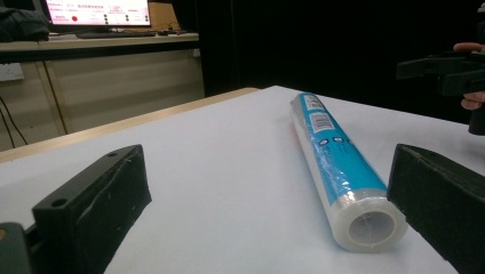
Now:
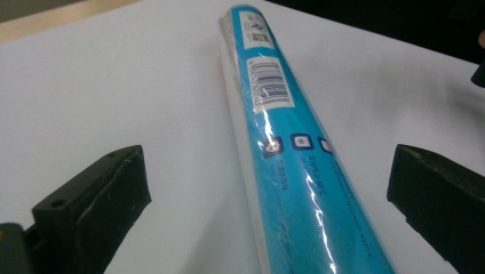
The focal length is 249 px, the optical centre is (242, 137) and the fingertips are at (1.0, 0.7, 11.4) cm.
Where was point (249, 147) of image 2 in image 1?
[313, 151]
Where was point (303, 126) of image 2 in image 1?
[339, 135]
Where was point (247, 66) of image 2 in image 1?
[309, 117]
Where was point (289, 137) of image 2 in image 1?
[332, 138]
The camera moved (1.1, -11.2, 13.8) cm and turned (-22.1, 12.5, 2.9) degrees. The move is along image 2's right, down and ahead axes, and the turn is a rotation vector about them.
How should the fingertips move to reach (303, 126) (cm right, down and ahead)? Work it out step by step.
In image 1: (339, 135)
Lens distortion: small
Without the rotation = (339, 135) rotated by (22.1, -12.5, -2.9) degrees = (283, 33)
Disparity in y = 33 - 126 = -93 px
Pixels from centre = 33 - 137 = -104 px
Depth = (focal length * move down - pixels from centre * move ahead) / disparity = (249 * (-11.2) - (-104) * 13.8) / (-93) = (-2788.8 - (-1435.2)) / (-93) = -1353.6 / (-93) = 14.6 cm
Right of the camera = (x - centre x) * depth / focal length = (303 - 242) * 14.6 / 249 = 3.6 cm
Down from the camera = (y - centre y) * depth / focal length = (126 - 137) * 14.6 / 249 = -0.6 cm
From the fingertips = (right, down, depth) - fingertips = (3.6, -0.6, 14.6) - (1.0, 0.7, 11.4) = (2.6, -1.3, 3.2) cm
Between the fingers? no
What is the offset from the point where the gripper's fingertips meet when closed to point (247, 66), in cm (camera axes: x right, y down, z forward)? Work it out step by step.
In image 1: (309, 117)
Lens distortion: small
Without the rotation = (309, 117) rotated by (22.1, -12.5, -2.9) degrees = (253, 12)
Disparity in y = 12 - 66 = -54 px
Pixels from centre = 12 - 137 = -125 px
Depth = (focal length * move down - pixels from centre * move ahead) / disparity = (249 * (-11.2) - (-125) * 13.8) / (-54) = (-2788.8 - (-1725)) / (-54) = -1063.8 / (-54) = 19.7 cm
Right of the camera = (x - centre x) * depth / focal length = (247 - 242) * 19.7 / 249 = 0.4 cm
Down from the camera = (y - centre y) * depth / focal length = (66 - 137) * 19.7 / 249 = -5.6 cm
From the fingertips = (right, down, depth) - fingertips = (0.4, -5.6, 19.7) - (1.0, 0.7, 11.4) = (-0.6, -6.3, 8.3) cm
Between the fingers? no
